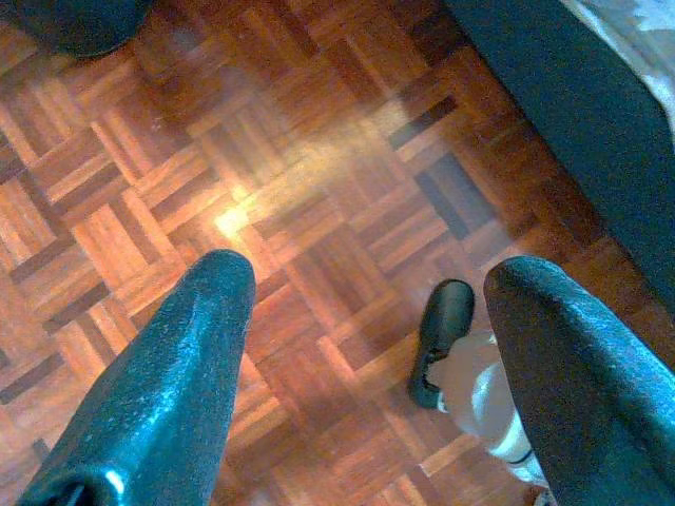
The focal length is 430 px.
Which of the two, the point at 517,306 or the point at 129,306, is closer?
the point at 517,306

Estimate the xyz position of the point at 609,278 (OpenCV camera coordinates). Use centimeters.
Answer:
(41.3, 3.7, 64.4)

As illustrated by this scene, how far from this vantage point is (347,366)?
665 mm

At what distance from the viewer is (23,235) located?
702 millimetres

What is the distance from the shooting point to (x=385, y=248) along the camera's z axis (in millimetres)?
665

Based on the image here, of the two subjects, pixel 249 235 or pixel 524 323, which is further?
pixel 249 235

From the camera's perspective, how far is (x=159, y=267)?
2.243 ft

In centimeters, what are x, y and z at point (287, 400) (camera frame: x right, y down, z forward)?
(-7.9, 22.8, 66.9)

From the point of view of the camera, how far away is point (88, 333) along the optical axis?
690mm

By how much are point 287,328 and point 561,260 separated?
43.5cm

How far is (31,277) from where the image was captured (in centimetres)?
70.3

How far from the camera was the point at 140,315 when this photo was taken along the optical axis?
680 millimetres

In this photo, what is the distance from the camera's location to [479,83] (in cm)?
66.2

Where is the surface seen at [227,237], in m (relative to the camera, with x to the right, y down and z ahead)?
(-0.174, -0.026, 0.676)

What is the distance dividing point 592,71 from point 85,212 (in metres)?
0.744

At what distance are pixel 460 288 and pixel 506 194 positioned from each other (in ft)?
0.536

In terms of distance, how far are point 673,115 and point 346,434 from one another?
1.899ft

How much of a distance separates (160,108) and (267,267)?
311 millimetres

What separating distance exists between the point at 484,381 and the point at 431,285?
0.306m

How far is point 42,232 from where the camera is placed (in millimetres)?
701
